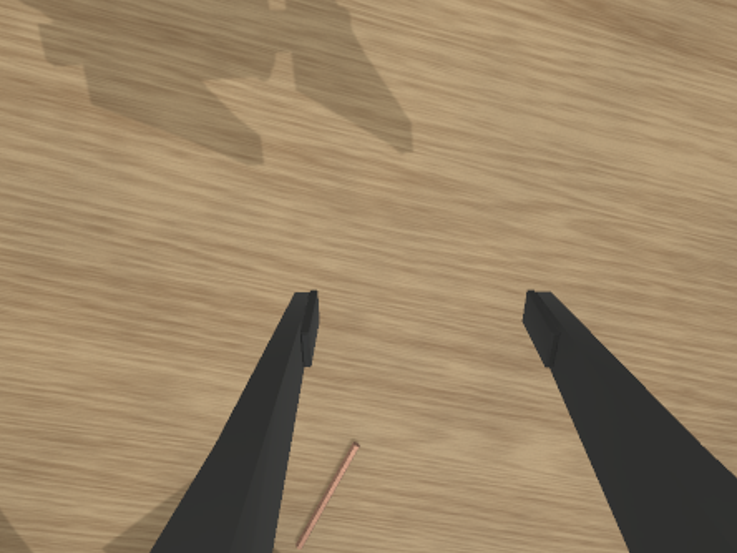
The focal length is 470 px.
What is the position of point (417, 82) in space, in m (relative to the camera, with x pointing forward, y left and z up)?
(0.147, -0.016, 0.063)

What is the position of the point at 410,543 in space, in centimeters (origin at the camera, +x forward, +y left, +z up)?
(19.2, -1.7, -10.4)

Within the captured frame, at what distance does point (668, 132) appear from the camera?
16.0 cm

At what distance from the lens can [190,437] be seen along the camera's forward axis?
0.170 metres

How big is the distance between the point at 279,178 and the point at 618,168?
11.7 cm

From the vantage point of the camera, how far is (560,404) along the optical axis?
0.183 metres

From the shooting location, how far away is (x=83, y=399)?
163 mm

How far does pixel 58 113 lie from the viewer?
0.456 ft

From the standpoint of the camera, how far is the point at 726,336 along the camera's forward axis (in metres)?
0.183

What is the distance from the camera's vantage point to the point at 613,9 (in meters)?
0.148

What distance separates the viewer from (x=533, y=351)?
0.578 feet

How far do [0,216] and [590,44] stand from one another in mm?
197

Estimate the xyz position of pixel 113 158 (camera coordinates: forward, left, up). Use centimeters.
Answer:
(14.4, 8.0, 3.7)

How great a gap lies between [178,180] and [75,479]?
0.113 m

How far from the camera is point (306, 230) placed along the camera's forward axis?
0.511 ft

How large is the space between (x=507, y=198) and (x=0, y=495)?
0.671 feet
